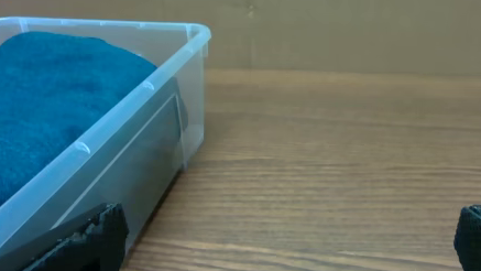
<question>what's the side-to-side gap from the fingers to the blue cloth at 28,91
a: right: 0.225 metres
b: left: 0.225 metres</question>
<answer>b</answer>
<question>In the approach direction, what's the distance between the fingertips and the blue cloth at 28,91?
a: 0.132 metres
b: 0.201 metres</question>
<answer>b</answer>
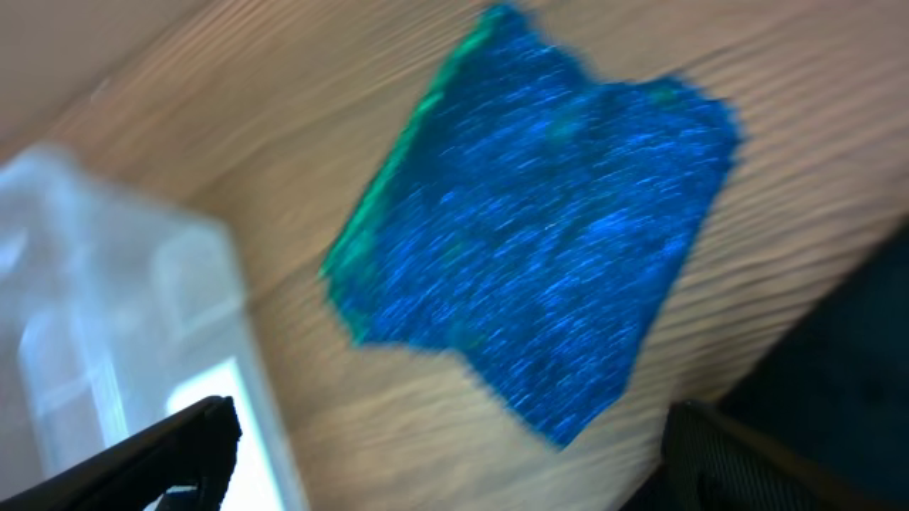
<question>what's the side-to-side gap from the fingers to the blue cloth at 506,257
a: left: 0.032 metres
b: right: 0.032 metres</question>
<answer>b</answer>
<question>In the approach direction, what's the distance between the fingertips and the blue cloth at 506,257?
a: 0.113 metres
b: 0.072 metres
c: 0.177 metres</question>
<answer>c</answer>
